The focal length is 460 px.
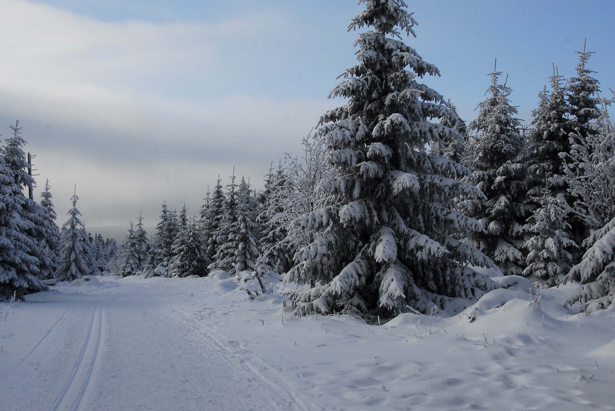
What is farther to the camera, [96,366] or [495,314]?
[495,314]

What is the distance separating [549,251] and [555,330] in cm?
1479

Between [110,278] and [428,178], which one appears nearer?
[428,178]

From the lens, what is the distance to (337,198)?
12806 millimetres

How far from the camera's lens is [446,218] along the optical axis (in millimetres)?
12374

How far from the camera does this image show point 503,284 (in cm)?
1397

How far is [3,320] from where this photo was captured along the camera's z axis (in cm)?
1323

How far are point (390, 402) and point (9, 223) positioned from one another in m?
23.9

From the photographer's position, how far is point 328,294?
12007 millimetres

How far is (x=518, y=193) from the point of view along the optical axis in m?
25.5

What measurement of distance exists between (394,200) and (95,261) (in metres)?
73.9

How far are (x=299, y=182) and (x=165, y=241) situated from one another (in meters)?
36.1

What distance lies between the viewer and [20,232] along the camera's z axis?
23.1 m

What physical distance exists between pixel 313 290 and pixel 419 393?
6078mm

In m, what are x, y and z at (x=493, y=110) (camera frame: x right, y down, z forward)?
(10.03, -5.19, 25.80)

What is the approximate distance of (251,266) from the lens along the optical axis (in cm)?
3787

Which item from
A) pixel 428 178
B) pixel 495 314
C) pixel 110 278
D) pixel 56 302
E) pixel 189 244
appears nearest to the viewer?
pixel 495 314

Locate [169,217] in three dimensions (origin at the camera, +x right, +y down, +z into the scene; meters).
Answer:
(-16.74, 1.49, 53.99)

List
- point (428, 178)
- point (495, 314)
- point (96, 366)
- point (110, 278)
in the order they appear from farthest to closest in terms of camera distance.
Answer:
point (110, 278), point (428, 178), point (495, 314), point (96, 366)

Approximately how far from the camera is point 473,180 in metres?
25.8

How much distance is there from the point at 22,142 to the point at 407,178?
26.9m

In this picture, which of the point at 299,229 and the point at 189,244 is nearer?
the point at 299,229

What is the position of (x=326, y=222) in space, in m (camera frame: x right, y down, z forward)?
(0.45, 0.43, 11.77)
